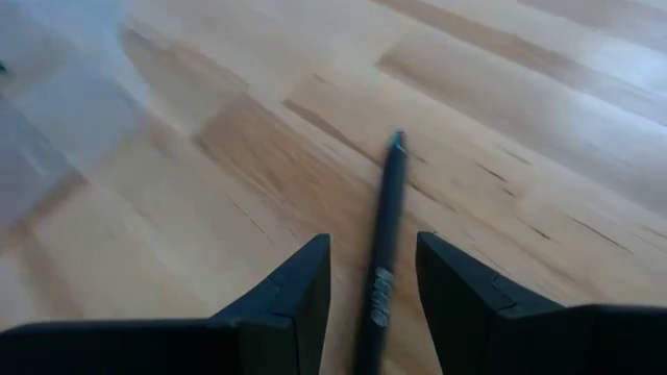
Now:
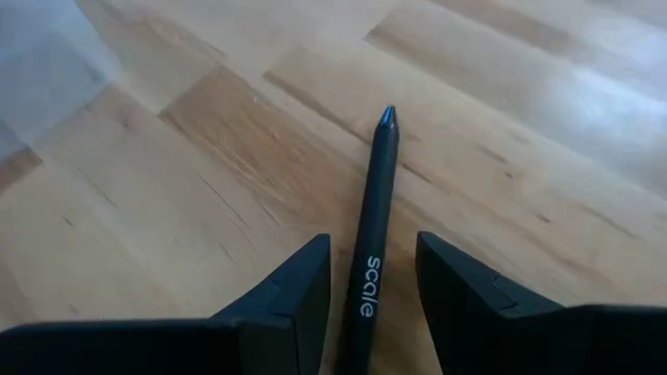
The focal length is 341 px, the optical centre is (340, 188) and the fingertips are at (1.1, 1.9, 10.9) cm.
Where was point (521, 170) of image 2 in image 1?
[522, 189]
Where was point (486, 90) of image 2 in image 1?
[489, 114]
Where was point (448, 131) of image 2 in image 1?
[453, 153]
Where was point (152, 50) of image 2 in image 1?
[181, 79]
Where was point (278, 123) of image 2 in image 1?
[298, 147]
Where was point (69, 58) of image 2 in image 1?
[108, 88]
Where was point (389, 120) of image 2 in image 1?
[398, 144]
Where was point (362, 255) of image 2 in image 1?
[374, 267]
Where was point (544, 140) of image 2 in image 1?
[545, 160]
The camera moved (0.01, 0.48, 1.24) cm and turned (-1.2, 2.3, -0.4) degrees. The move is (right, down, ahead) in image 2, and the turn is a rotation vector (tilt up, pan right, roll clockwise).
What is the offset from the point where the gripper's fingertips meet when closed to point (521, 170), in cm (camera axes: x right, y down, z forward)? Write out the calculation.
Match in image 1: (522, 189)
Lens distortion: small
With the camera's turn undone = (522, 189) rotated by (1.2, -2.3, 0.4) degrees = (505, 183)
Parallax in x = 505 - 521 = -16 px
Pixels from centre = 505 - 340 = 165 px
Depth = (focal length × move right - pixels from centre × move ahead) / parallax = (341 × 0.01 - 165 × 1.24) / (-16) = (3.41 - 204.6) / (-16) = -201.19 / (-16) = 12.6 cm
Right of the camera = (x - centre x) × depth / focal length = (521 - 340) × 12.6 / 341 = 6.7 cm
Down from the camera = (y - centre y) × depth / focal length = (170 - 188) × 12.6 / 341 = -0.7 cm
From the fingertips = (right, down, depth) - fingertips = (6.7, -0.7, 12.6) - (1.1, 1.9, 10.9) = (5.6, -2.6, 1.7) cm
Would closing now pinch that exact spot? no
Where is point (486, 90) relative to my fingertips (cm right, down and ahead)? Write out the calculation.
Match in image 1: (489, 114)
Lens distortion: small
With the camera's turn undone = (489, 114) rotated by (1.2, -2.3, 0.4) degrees = (474, 109)
Parallax in y = 109 - 90 = 19 px
Pixels from centre = 109 - 188 = -79 px
Depth = (focal length × move down - pixels from centre × move ahead) / parallax = (341 × 0.48 - (-79) × 1.24) / 19 = (163.68 - (-97.96)) / 19 = 261.64 / 19 = 13.8 cm
Right of the camera = (x - centre x) × depth / focal length = (486 - 340) × 13.8 / 341 = 5.9 cm
Down from the camera = (y - centre y) × depth / focal length = (90 - 188) × 13.8 / 341 = -4.0 cm
From the fingertips = (right, down, depth) - fingertips = (5.9, -4.0, 13.8) - (1.1, 1.9, 10.9) = (4.8, -5.9, 2.9) cm
Would closing now pinch that exact spot? no
